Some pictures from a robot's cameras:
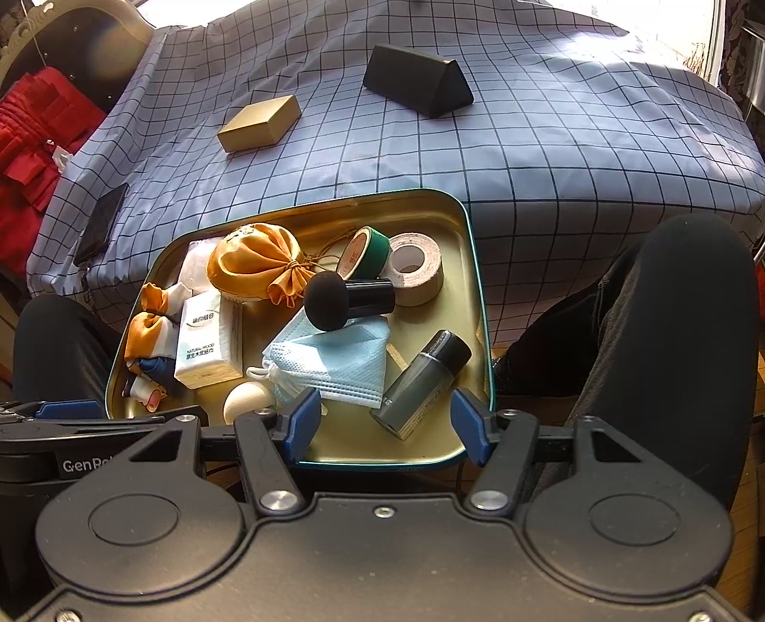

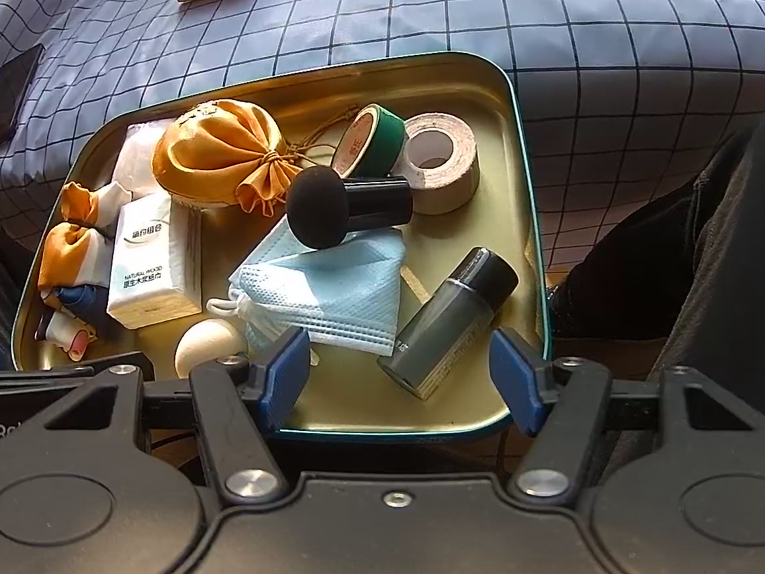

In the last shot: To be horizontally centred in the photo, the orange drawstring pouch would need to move right.
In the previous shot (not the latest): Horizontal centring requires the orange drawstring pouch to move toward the right.
